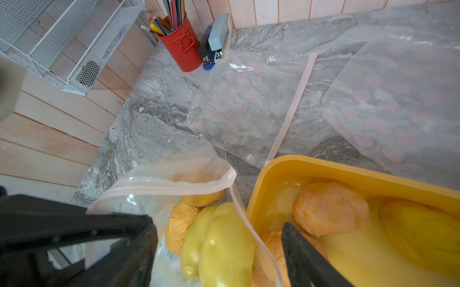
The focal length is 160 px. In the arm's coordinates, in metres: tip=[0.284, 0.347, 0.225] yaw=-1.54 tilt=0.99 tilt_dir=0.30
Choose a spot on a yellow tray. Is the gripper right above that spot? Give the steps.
Yellow tray: at (365, 257)
Going straight down, the gripper lands at: (265, 232)
Error right in the image ≈ 0.123 m
Error up in the image ≈ -0.026 m
Image right, in the arm's axes = (cos(yaw), sin(yaw)) = (cos(-1.54), sin(-1.54)) = (0.031, -1.000)
Image up, in the arm's axes = (-sin(yaw), cos(yaw)) = (1.000, 0.031)
Move = error right · image right + error up · image up = 0.123 · (0.031, -1.000) + (-0.026) · (1.000, 0.031) = (-0.022, -0.124) m
Goal = tip + move = (0.284, 0.347) + (-0.022, -0.124) = (0.262, 0.223) m
Length of the move = √((-0.022)² + (-0.124)²) = 0.126 m
Lined up (within 0.02 m)? 0.126 ≥ 0.02, so no
